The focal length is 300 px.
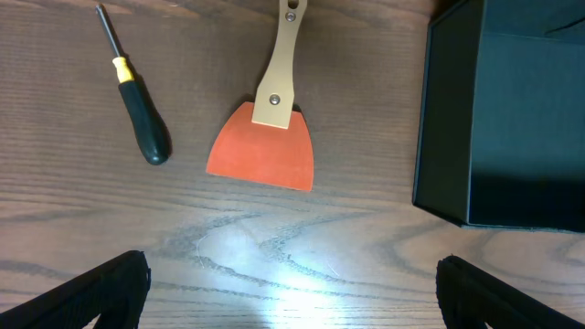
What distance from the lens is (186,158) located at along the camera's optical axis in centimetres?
27.8

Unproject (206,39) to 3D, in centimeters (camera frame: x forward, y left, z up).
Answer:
(27.3, 8.2, 11.6)

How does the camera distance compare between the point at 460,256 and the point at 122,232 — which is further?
the point at 460,256

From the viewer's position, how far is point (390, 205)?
0.298 meters

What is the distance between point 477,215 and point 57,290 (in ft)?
0.934

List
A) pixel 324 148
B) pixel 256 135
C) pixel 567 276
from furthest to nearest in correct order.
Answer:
pixel 567 276
pixel 324 148
pixel 256 135

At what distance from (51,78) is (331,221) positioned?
289 mm

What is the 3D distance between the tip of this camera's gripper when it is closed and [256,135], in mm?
186

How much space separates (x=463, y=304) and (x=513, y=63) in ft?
1.020

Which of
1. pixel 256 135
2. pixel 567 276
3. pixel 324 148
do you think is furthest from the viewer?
pixel 567 276

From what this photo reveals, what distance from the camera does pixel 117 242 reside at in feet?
0.912

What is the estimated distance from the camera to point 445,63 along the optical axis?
0.256m

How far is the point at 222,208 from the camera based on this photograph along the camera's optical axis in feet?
0.932

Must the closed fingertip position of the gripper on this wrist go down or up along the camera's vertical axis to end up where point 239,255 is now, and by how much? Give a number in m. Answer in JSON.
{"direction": "down", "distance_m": 0.054}

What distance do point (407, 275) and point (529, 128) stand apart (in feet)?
0.647

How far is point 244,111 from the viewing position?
26.7 cm

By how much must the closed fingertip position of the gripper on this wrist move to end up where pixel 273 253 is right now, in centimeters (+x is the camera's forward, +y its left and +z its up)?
(19.6, 2.0, -5.3)

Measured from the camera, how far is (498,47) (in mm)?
294

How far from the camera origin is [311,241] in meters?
0.293

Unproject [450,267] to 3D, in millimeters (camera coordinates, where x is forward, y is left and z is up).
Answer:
(88, -46, -31)

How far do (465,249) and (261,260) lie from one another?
211mm

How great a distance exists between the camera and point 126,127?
10.70 inches

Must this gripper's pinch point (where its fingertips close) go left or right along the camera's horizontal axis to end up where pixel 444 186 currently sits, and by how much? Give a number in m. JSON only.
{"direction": "right", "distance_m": 0.127}

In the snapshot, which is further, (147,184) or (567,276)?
(567,276)

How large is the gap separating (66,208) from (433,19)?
39.4 centimetres

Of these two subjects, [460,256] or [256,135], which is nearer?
[256,135]

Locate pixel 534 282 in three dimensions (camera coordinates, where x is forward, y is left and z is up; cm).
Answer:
(31.7, -25.8, -12.7)
